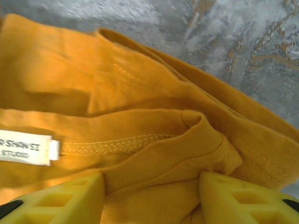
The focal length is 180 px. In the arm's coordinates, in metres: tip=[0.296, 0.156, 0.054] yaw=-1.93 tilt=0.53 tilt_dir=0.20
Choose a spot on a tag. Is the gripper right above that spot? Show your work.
Tag: at (24, 148)
Spot straight below the gripper: (152, 181)
Error right in the image ~ -0.067 m
Error up in the image ~ 0.017 m
Image right, in the arm's axes = (cos(yaw), sin(yaw)) = (cos(-1.93), sin(-1.93)) = (-0.352, -0.936)
Image up, in the arm's axes = (-sin(yaw), cos(yaw)) = (0.936, -0.352)
Move = error right * image right + error up * image up = -0.067 * (-0.352, -0.936) + 0.017 * (0.936, -0.352) = (0.039, 0.057) m
Target = tip + move = (0.296, 0.156) + (0.039, 0.057) = (0.335, 0.213) m
Length of the move = sqrt(0.039**2 + 0.057**2) = 0.069 m
Lined up (within 0.02 m)? 0.069 >= 0.02, so no
